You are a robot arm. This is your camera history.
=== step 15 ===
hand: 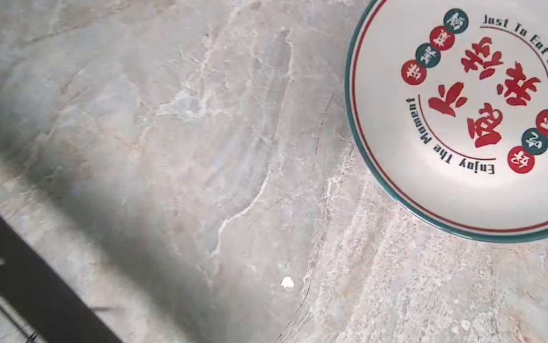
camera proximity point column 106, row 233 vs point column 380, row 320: point column 380, row 320
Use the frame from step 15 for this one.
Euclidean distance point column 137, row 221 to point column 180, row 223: 3.3 cm
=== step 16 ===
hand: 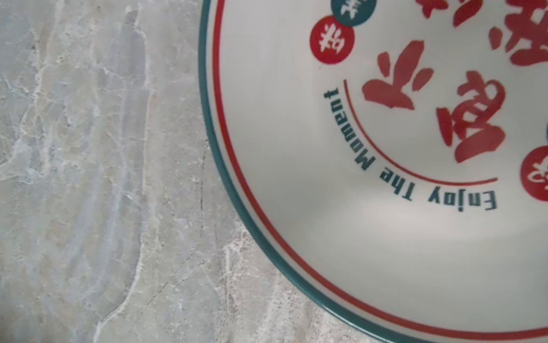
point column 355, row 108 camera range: 14.4 cm
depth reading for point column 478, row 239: 12.4 cm
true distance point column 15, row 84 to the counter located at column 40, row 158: 4.1 cm
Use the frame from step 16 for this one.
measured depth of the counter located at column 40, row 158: 21.4 cm
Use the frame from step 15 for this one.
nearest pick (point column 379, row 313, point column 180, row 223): point column 379, row 313
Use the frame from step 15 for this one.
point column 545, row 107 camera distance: 22.5 cm
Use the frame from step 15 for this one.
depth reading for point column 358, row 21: 27.7 cm
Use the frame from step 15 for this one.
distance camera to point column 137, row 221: 28.2 cm
